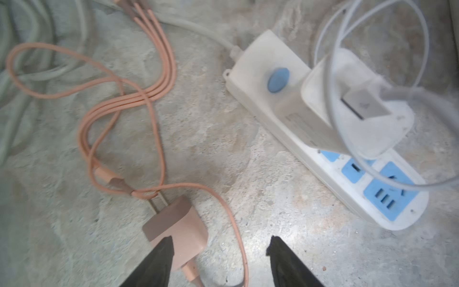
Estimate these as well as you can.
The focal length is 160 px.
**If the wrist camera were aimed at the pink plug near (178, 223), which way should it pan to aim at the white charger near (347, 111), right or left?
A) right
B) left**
A

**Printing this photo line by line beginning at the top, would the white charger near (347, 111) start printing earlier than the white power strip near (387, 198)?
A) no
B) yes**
B

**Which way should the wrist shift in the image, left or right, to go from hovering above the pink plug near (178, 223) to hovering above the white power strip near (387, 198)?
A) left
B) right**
B

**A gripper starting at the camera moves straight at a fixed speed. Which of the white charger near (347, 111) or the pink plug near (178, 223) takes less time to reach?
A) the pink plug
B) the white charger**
B

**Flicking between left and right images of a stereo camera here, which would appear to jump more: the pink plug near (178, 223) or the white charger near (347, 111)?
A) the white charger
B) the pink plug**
A

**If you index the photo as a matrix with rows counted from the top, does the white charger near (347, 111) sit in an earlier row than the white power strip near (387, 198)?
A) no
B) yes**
B

